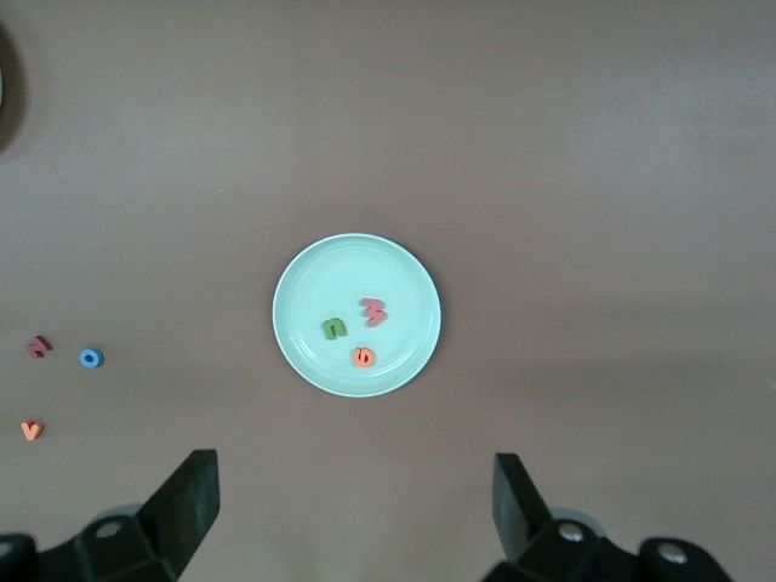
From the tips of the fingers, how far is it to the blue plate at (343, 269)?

40.7 centimeters

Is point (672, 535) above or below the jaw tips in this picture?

below

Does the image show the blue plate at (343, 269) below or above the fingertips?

above

